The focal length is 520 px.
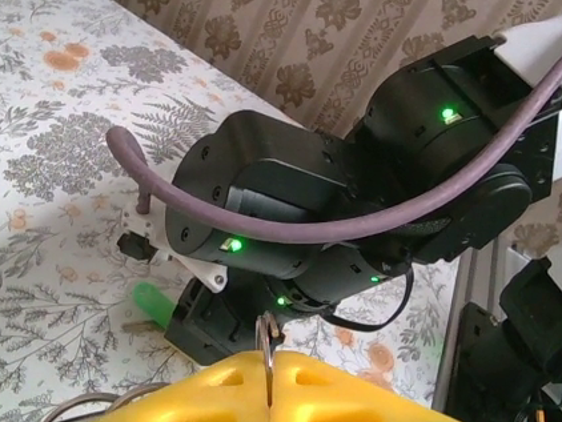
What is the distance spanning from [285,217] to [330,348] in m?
0.272

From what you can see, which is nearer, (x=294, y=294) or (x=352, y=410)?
(x=352, y=410)

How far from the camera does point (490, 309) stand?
623mm

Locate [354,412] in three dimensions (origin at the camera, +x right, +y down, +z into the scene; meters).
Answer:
(0.010, 0.028, 0.073)

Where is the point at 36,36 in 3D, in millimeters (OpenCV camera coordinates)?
(-301, -215, 614)

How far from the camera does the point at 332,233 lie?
19.3cm

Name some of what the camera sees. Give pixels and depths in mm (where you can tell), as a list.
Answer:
- keyring (267, 344)
- green tag (152, 301): 393 mm

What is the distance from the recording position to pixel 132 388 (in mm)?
356

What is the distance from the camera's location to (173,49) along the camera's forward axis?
75.0 cm

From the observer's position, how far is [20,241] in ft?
1.299

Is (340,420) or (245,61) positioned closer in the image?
(340,420)

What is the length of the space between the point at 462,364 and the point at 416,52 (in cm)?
41.2

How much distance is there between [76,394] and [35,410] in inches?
1.05

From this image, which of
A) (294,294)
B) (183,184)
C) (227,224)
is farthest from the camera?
(294,294)

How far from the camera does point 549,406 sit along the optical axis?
53.6 centimetres

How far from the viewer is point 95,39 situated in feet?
2.202

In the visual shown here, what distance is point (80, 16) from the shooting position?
698 millimetres

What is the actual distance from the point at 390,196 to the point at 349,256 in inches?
1.38
